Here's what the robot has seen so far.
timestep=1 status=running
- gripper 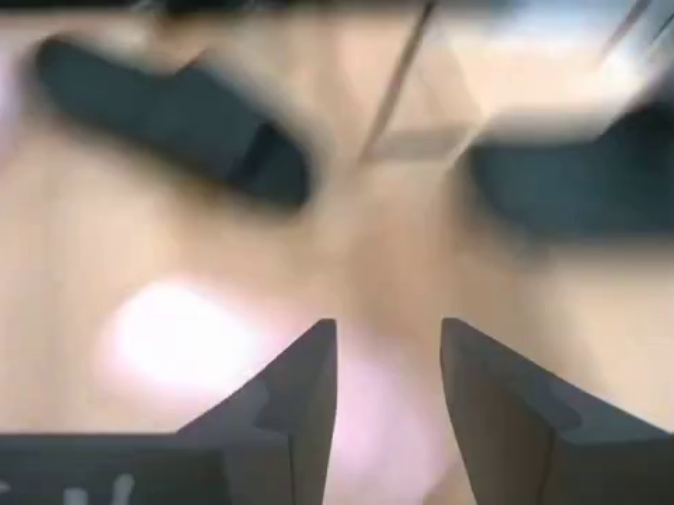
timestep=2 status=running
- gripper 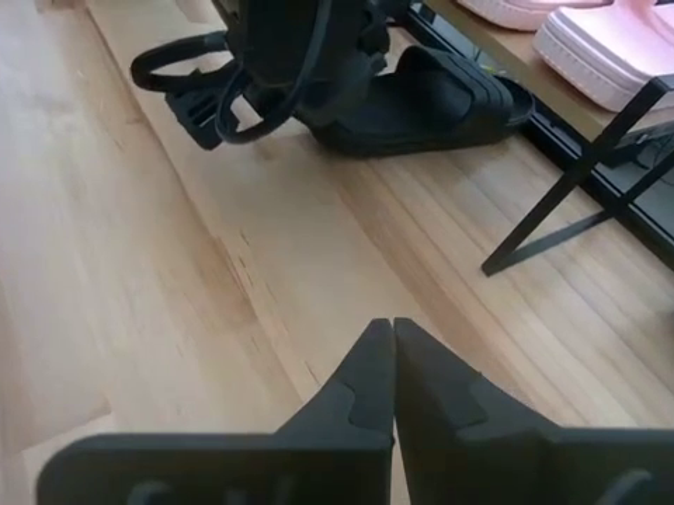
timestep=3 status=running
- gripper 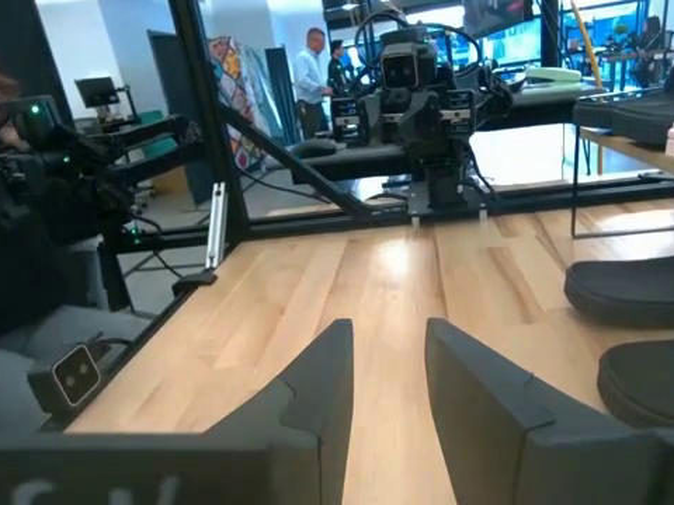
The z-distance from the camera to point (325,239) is 29.5 in.
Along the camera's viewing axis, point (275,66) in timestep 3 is 165.0 in out.
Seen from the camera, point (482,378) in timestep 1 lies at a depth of 3.1 in.
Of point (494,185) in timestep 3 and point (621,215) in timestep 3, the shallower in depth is point (621,215) in timestep 3.
